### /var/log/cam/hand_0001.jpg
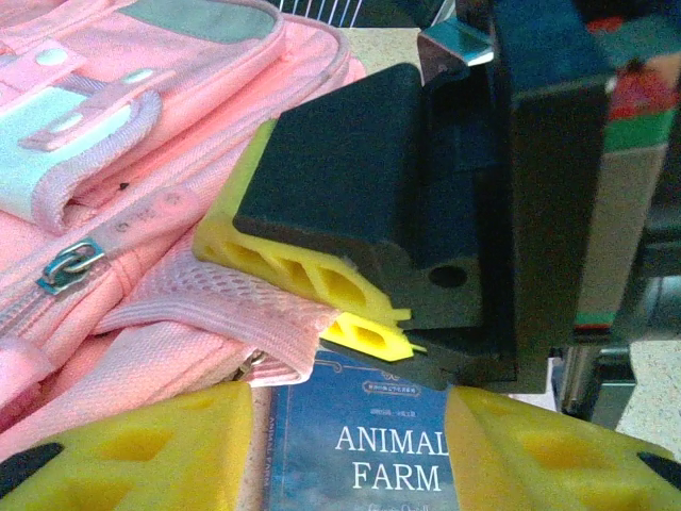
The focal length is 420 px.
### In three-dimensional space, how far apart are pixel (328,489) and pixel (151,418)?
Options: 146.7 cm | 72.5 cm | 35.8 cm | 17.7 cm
17.7 cm

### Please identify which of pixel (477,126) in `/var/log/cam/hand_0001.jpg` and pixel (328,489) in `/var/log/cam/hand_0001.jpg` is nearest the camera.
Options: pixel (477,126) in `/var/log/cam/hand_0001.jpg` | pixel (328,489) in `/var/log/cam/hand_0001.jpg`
pixel (477,126) in `/var/log/cam/hand_0001.jpg`

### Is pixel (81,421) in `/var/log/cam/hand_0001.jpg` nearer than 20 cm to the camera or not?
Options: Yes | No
Yes

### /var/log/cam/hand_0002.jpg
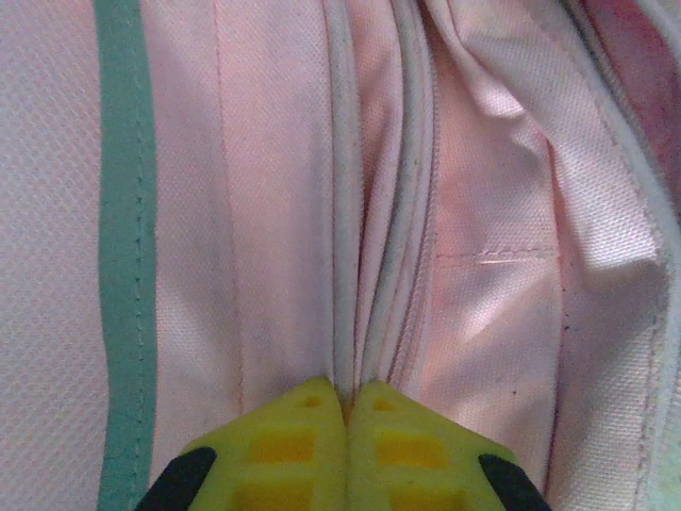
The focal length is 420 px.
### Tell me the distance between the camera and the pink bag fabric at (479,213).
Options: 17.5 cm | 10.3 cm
10.3 cm

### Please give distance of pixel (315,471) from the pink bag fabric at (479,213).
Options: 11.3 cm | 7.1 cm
7.1 cm

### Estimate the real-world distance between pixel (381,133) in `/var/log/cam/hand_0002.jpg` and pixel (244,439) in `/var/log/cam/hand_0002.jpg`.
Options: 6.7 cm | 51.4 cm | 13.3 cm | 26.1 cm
6.7 cm

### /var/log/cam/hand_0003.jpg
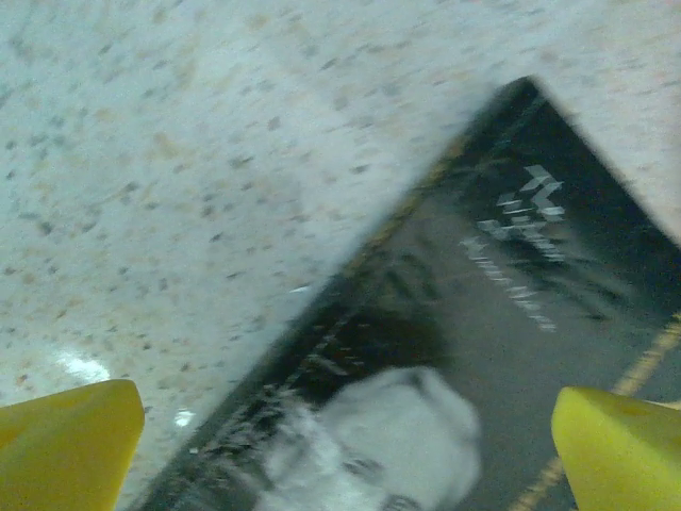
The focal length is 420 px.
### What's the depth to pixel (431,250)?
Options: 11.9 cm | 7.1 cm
11.9 cm

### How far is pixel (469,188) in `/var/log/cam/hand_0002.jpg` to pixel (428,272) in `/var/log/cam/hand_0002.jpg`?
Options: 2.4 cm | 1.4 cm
2.4 cm

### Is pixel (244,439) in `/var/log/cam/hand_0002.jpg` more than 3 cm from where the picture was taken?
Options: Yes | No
Yes

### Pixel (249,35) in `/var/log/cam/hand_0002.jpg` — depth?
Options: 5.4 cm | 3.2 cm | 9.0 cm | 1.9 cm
9.0 cm

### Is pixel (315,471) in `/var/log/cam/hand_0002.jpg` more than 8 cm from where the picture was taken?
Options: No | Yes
No

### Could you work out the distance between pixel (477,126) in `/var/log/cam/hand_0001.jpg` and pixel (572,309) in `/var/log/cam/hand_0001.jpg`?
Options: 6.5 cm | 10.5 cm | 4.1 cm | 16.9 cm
4.1 cm

